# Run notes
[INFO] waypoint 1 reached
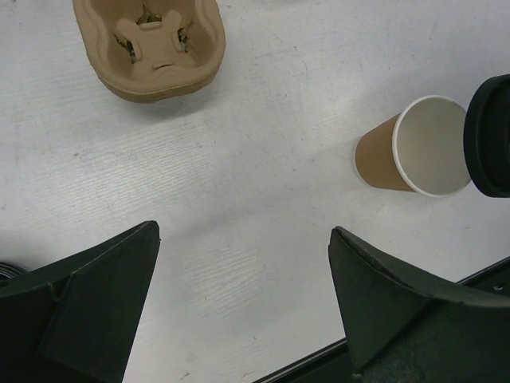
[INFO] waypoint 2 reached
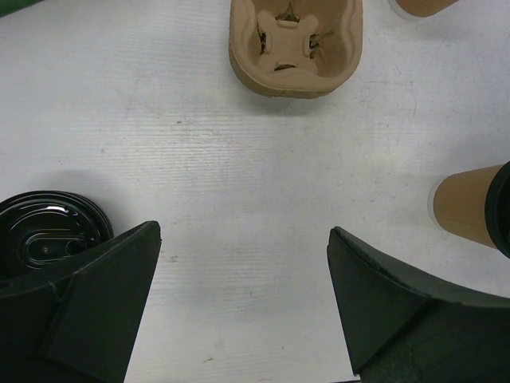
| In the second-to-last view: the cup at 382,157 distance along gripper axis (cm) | 12.0 |
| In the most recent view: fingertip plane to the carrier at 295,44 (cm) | 20.7 |
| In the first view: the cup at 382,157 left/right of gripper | right |
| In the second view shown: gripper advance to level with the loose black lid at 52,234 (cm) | 4.6 |
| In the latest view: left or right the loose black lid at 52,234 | left |
